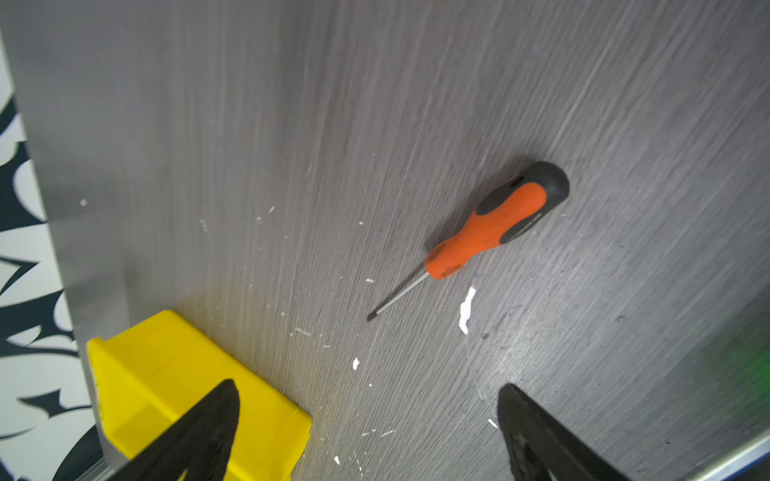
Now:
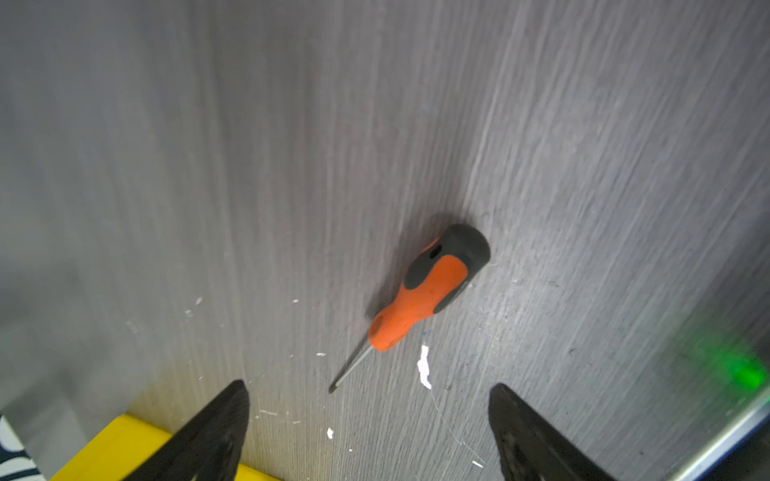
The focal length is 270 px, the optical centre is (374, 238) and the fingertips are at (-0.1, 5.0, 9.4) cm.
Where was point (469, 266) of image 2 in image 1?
[549, 197]
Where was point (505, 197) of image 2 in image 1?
[592, 148]
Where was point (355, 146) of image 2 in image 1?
[459, 79]
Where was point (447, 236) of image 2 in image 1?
[532, 168]
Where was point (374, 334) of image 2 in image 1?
[432, 260]
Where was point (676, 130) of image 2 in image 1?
out of view
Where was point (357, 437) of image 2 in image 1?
[380, 373]
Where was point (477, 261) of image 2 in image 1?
[557, 194]
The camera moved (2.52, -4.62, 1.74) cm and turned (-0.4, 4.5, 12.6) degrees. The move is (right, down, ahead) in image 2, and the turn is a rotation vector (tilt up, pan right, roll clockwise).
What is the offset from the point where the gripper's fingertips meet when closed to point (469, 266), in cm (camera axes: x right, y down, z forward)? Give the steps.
In image 1: (549, 197)
Lens distortion: small
With the camera's turn undone = (549, 197) rotated by (0.4, -4.5, -12.6) degrees = (508, 164)
Shift in y = 164 − 266 = -102 px
Pixels from centre = 164 − 238 = -74 px
Depth = (focal length × move down − pixels from centre × move ahead) / shift = (270 × (-4.62) − (-74) × 1.74) / (-102) = (-1247.4 − (-128.76)) / (-102) = -1118.64 / (-102) = 11.0 cm
Right of the camera = (x − centre x) × depth / focal length = (469 − 374) × 11.0 / 270 = 3.9 cm
Down from the camera = (y − centre y) × depth / focal length = (266 − 238) × 11.0 / 270 = 1.1 cm
Offset = (right, down, depth) − fingertips = (3.9, 1.1, 11.0) − (-0.1, 5.0, 9.4) = (4.0, -3.9, 1.6) cm
Would the fingertips close on that exact spot? no
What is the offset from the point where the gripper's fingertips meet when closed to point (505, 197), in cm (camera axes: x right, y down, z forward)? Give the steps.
In image 1: (592, 148)
Lens distortion: small
With the camera's turn undone = (592, 148) rotated by (0.4, -4.5, -12.6) degrees = (537, 110)
Shift in y = 110 − 197 = -87 px
Pixels from centre = 110 − 238 = -128 px
Depth = (focal length × move down − pixels from centre × move ahead) / shift = (270 × (-4.62) − (-128) × 1.74) / (-87) = (-1247.4 − (-222.72)) / (-87) = -1024.68 / (-87) = 11.8 cm
Right of the camera = (x − centre x) × depth / focal length = (505 − 374) × 11.8 / 270 = 5.7 cm
Down from the camera = (y − centre y) × depth / focal length = (197 − 238) × 11.8 / 270 = -1.8 cm
Offset = (right, down, depth) − fingertips = (5.7, -1.8, 11.8) − (-0.1, 5.0, 9.4) = (5.8, -6.8, 2.4) cm
Would the fingertips close on that exact spot? no
